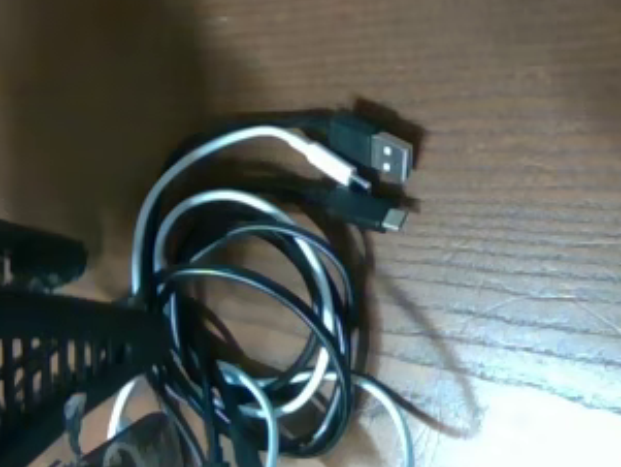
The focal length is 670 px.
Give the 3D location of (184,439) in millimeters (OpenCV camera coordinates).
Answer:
(-46, 77, 262)

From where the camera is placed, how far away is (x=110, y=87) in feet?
0.885

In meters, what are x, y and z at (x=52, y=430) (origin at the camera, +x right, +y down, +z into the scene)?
(-0.071, 0.055, 0.201)

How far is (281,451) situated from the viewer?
23.4 centimetres

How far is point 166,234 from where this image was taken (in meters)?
0.249

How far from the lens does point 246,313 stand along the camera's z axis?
246 millimetres

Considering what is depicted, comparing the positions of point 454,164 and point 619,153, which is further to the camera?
point 454,164

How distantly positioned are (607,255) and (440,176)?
0.180ft

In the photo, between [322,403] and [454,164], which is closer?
[454,164]

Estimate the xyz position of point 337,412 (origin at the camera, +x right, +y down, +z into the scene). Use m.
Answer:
(0.009, 0.058, 0.220)

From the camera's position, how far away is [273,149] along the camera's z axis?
23.3 centimetres

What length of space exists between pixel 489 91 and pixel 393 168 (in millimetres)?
38

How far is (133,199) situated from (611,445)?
191 millimetres

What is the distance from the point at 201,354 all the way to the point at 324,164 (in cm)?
8.6

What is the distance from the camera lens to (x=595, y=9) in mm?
174

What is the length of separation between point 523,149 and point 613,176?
27 millimetres

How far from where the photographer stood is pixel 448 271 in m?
0.204

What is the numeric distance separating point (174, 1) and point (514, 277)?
15.5cm

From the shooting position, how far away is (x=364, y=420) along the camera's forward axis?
225 millimetres

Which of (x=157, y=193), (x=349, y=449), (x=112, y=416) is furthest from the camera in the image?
(x=112, y=416)

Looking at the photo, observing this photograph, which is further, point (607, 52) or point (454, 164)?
point (454, 164)

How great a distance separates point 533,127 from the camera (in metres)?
0.186

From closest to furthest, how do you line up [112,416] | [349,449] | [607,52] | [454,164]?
[607,52] → [454,164] → [349,449] → [112,416]
